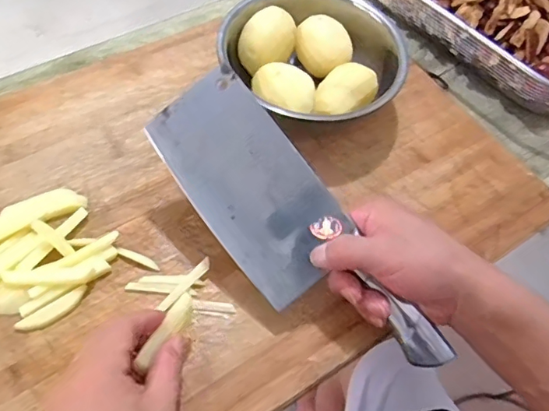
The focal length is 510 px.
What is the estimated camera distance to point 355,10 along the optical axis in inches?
20.97

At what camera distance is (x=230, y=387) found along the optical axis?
391mm

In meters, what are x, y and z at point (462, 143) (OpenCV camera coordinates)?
(0.194, -0.065, 0.534)

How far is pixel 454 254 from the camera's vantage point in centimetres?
36.3

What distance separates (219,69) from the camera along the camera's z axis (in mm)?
405

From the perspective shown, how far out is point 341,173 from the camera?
497 millimetres

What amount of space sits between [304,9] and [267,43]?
0.09m

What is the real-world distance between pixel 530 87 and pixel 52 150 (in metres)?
0.50

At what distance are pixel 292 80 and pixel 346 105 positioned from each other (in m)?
0.06

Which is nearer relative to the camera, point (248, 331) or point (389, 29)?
point (248, 331)

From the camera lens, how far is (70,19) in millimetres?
1671

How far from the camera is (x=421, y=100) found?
0.55 metres

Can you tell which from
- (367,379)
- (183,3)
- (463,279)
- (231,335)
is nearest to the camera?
(463,279)

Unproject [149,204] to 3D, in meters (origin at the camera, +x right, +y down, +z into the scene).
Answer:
(-0.114, -0.002, 0.461)

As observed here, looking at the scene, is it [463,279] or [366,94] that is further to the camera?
[366,94]

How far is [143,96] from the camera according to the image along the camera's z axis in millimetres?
523

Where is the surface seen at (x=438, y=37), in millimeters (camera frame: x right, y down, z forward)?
(198, -203, 613)

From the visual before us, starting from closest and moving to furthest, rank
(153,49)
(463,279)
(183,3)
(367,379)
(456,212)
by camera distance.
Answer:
(463,279) < (456,212) < (153,49) < (367,379) < (183,3)

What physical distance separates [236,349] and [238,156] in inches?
5.91

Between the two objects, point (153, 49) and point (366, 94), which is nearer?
point (366, 94)

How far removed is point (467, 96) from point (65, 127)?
0.45 m

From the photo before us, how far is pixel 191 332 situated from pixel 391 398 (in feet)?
1.10

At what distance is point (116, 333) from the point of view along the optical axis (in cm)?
32.4
